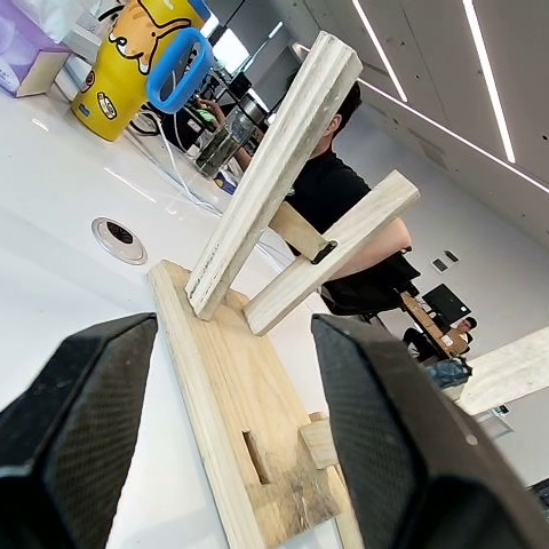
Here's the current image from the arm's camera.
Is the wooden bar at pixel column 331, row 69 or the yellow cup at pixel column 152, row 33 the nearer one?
wooden bar

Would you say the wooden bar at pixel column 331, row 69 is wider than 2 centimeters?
Yes

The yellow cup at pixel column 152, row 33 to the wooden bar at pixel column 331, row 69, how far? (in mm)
299

